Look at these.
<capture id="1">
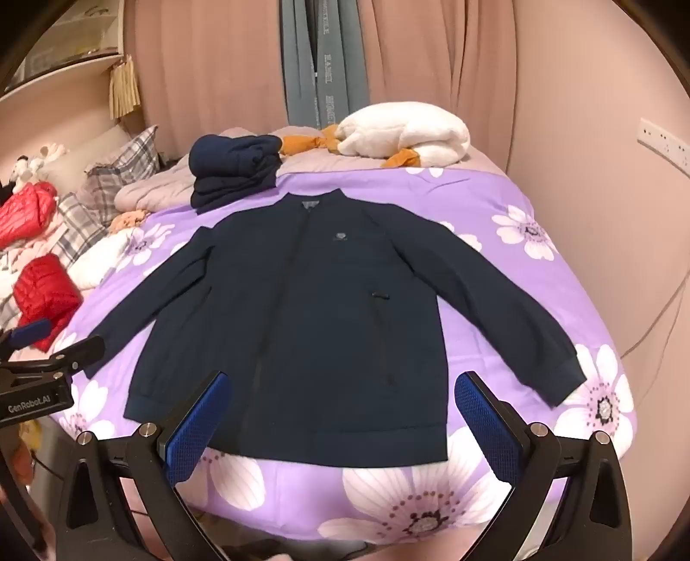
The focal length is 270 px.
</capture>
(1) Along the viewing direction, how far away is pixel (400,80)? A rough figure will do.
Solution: 1.02 meters
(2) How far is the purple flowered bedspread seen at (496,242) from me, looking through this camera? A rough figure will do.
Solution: 0.54 meters
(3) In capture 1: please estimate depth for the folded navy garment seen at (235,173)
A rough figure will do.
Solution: 0.72 meters
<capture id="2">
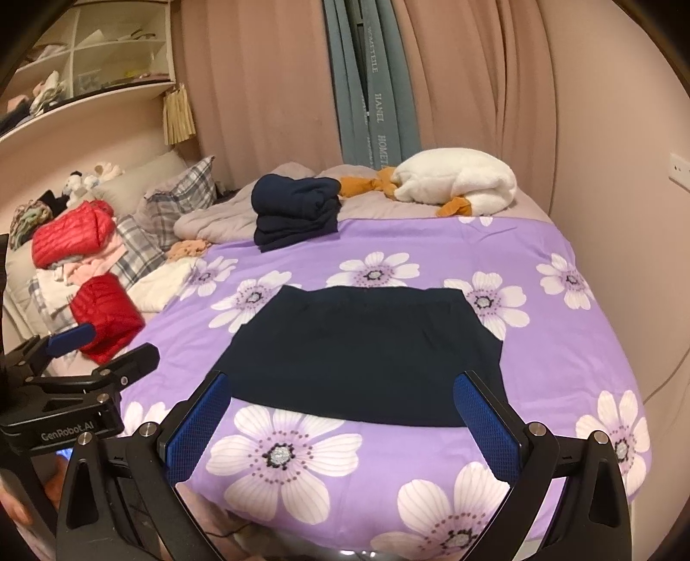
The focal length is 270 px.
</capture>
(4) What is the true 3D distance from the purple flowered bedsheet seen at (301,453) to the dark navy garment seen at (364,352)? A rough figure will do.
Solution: 0.21 meters
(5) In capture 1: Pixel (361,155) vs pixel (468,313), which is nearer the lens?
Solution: Pixel (468,313)
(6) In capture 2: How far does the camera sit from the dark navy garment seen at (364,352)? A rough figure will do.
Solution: 0.47 meters
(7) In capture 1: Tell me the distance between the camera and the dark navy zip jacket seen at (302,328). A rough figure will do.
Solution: 0.39 meters
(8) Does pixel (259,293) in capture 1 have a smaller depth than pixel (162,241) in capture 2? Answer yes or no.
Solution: Yes
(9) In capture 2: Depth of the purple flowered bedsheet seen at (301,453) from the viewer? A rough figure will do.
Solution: 0.34 meters
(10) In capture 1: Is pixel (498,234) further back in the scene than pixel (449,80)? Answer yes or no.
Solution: No
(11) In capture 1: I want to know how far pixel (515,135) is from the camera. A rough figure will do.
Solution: 1.08 meters
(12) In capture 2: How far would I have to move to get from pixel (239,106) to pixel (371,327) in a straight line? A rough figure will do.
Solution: 1.58 meters
